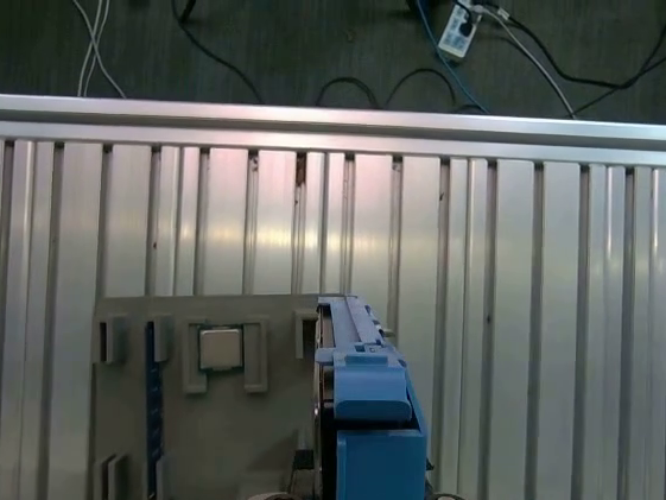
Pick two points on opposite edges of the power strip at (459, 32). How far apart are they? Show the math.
Physical span ≈ 7.6 cm
Edge pixels: (446, 27), (472, 38)
Span in pixels = √((472 − 446)² + (38 − 27)²) = 28 px
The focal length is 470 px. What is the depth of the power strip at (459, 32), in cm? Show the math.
Depth = focal length × physical span / span in pixels = 470 × 7.6 / 28 = 127.6 cm
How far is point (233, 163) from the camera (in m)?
0.390
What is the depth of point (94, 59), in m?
1.230
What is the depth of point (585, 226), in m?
0.399
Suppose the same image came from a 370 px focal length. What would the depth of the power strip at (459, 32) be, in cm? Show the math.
Depth = focal length × physical span / span in pixels = 370 × 7.6 / 28 = 100.4 cm
